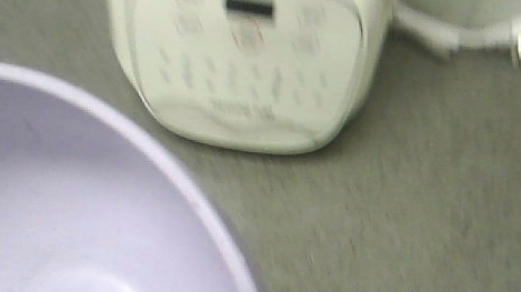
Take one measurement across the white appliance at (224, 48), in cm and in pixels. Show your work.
True span ≈ 18.1 cm
Edge pixels: (116, 48), (380, 48)
Apparent span = 380 - 116 = 264 px
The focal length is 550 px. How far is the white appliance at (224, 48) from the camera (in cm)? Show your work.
Depth = focal length × true span / apparent span = 550 × 18.1 / 264 = 37.7 cm
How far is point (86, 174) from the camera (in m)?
0.142
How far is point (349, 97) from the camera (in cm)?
37.6
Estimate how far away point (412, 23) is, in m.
0.549
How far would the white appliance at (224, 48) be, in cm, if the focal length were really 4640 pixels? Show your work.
Depth = focal length × true span / apparent span = 4640 × 18.1 / 264 = 318.1 cm
